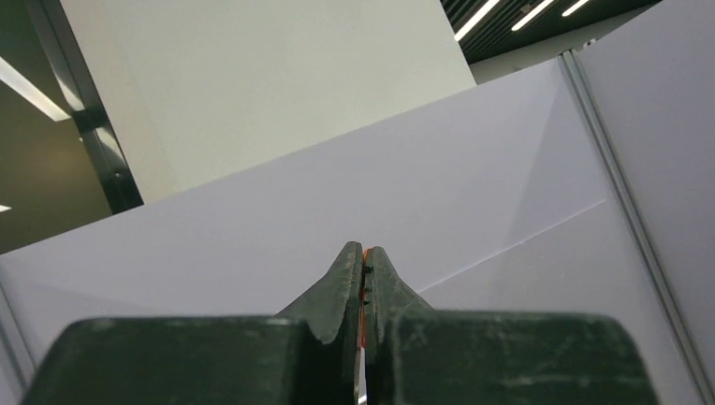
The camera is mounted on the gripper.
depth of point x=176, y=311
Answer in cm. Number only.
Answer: 67.5
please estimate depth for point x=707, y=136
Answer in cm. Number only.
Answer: 73.9
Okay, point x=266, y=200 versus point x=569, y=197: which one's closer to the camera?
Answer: point x=266, y=200
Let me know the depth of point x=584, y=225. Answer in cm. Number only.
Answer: 90.0
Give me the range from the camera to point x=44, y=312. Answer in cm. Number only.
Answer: 63.0
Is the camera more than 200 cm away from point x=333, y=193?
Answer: no
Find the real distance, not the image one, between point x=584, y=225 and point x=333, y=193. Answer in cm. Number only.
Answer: 58.2
